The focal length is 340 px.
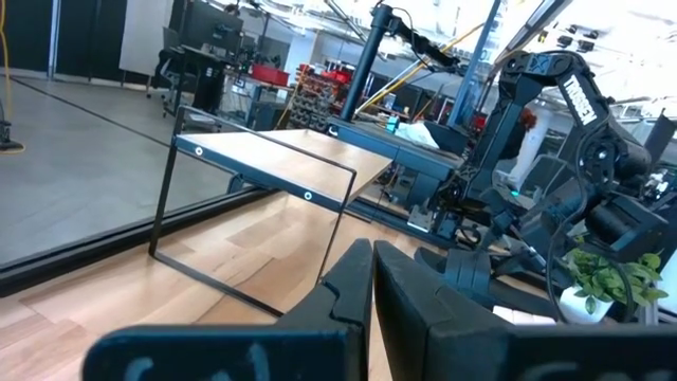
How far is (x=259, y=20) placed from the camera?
3.261 meters

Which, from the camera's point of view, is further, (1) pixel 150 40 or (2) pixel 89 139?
(1) pixel 150 40

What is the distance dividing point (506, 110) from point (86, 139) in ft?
8.886

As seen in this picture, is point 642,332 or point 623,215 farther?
point 623,215

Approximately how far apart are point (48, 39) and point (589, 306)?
4206mm

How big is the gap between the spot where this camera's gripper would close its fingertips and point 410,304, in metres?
0.044

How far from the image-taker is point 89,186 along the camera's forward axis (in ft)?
6.121

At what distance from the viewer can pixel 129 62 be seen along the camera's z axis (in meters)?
3.401

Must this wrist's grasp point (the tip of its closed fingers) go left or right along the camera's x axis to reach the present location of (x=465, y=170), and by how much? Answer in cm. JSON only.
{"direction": "right", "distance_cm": 24.8}

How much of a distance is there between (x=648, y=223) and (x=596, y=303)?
0.598 ft

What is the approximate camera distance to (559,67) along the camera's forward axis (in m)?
0.557

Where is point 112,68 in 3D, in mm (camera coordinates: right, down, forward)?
(-2341, -1279, 3468)

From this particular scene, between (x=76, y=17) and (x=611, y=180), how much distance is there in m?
4.159

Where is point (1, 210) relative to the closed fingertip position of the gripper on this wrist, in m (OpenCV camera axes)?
(-1.515, 0.055, 1.393)

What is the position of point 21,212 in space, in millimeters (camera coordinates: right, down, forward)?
(-1442, 85, 1529)

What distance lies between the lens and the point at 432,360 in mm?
55

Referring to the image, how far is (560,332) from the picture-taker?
0.034m

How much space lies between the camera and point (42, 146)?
6.869 ft

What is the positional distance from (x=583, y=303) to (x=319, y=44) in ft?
10.394

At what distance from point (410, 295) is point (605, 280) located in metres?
0.632

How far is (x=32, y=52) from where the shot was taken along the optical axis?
299.4 centimetres

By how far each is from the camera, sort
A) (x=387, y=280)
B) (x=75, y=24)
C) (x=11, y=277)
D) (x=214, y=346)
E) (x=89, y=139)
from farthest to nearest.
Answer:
(x=75, y=24), (x=89, y=139), (x=11, y=277), (x=387, y=280), (x=214, y=346)

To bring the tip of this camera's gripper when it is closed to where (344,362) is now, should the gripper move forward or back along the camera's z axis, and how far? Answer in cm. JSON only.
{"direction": "back", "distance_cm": 7.4}

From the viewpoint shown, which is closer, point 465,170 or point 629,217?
point 629,217

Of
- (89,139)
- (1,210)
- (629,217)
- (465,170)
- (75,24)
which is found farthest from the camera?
(75,24)

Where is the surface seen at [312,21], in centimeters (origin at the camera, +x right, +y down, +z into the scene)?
(-26.8, -159.2, 316.2)

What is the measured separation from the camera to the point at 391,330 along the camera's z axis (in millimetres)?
79
